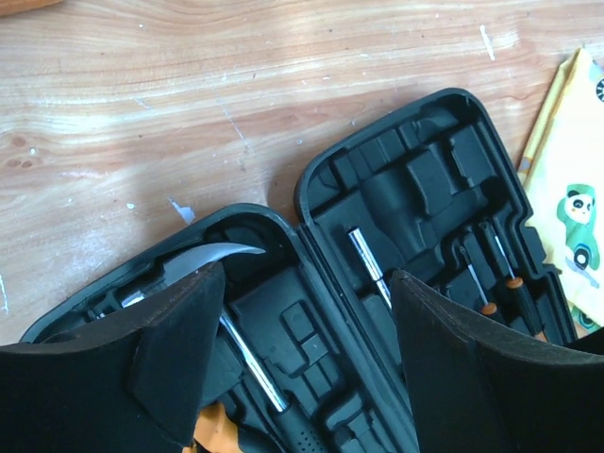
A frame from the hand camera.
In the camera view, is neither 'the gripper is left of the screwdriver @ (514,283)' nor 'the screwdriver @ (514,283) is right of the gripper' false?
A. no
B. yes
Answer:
B
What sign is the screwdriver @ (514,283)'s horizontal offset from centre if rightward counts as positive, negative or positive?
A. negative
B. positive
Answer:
B
